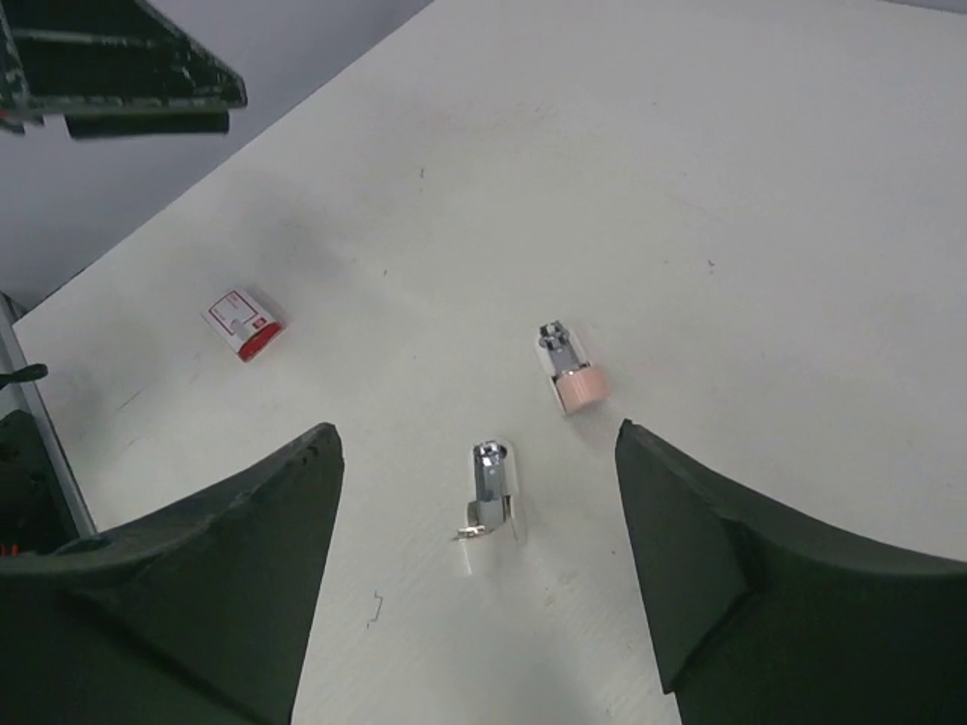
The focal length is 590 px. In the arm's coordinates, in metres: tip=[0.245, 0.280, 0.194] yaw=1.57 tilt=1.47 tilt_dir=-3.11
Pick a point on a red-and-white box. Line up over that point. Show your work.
Red-and-white box: at (247, 325)
Where the gripper would land: (585, 593)
Gap right in the picture ≈ -0.235 m
Gap up in the picture ≈ 0.206 m
Picture right, in the arm's axes = (cos(yaw), sin(yaw)) = (cos(1.57), sin(1.57)) = (0.001, 1.000)
Picture up, in the arm's axes = (-sin(yaw), cos(yaw)) = (-1.000, 0.001)
Move = gap right * picture right + gap up * picture up = -0.235 * (0.001, 1.000) + 0.206 * (-1.000, 0.001) = (-0.206, -0.235) m
New position = tip + move = (0.245, 0.280) + (-0.206, -0.235) = (0.039, 0.045) m
Length of the move = sqrt((-0.206)^2 + (-0.235)^2) = 0.313 m
Lined up before moving (within 0.02 m)? 0.313 >= 0.02, so no
